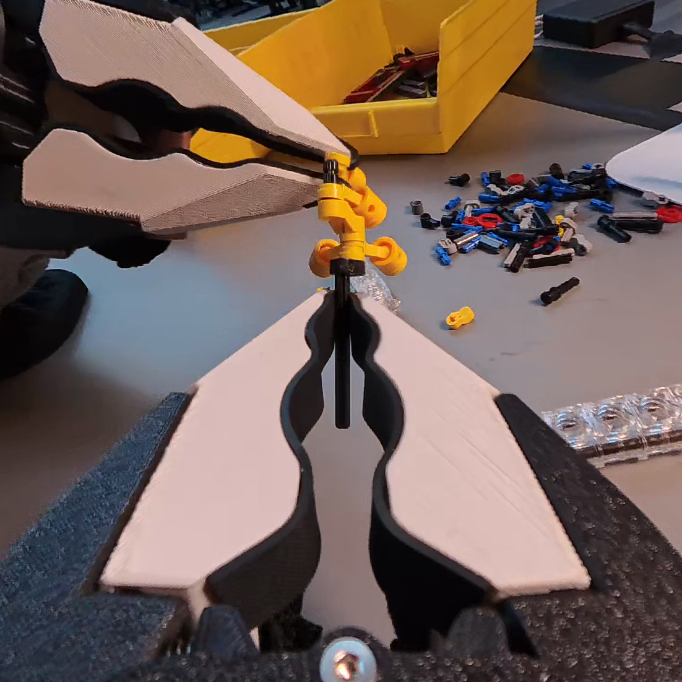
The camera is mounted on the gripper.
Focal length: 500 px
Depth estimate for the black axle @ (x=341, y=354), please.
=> 5.5 inches
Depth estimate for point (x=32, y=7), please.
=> 6.0 inches
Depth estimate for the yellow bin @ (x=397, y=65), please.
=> 24.4 inches
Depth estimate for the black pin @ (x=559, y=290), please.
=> 10.6 inches
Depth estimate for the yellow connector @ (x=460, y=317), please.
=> 10.8 inches
